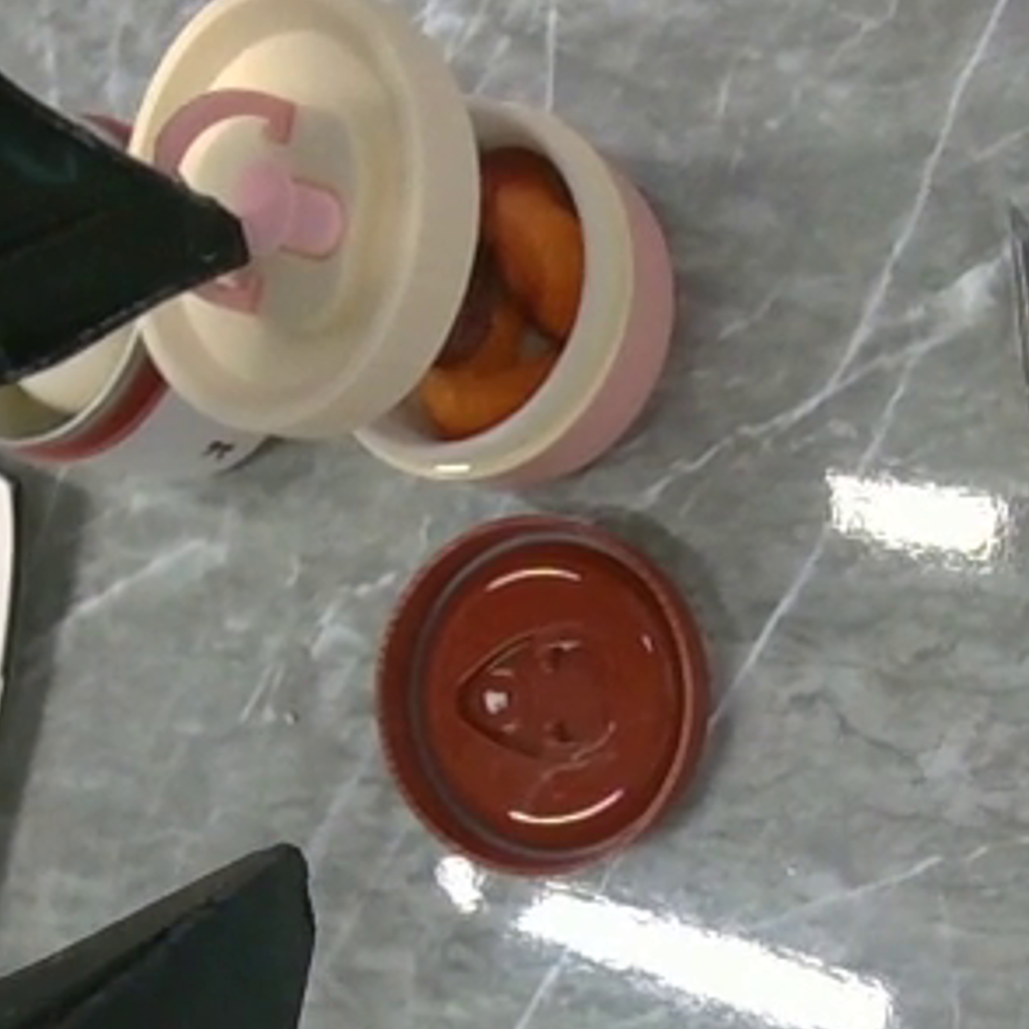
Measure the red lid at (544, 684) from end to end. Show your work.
Actual size ≈ 11.6 cm
Edge pixels: (544, 519), (544, 873)
Apparent size = 873 - 519 = 354 px
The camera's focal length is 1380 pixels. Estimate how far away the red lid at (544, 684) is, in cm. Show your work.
Depth = focal length · actual size / apparent size = 1380 · 11.6 / 354 = 45.2 cm
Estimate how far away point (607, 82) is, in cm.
45.2
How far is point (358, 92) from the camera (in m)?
0.342
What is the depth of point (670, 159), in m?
0.444
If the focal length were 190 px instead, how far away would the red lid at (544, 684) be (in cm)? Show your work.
Depth = focal length · actual size / apparent size = 190 · 11.6 / 354 = 6.2 cm
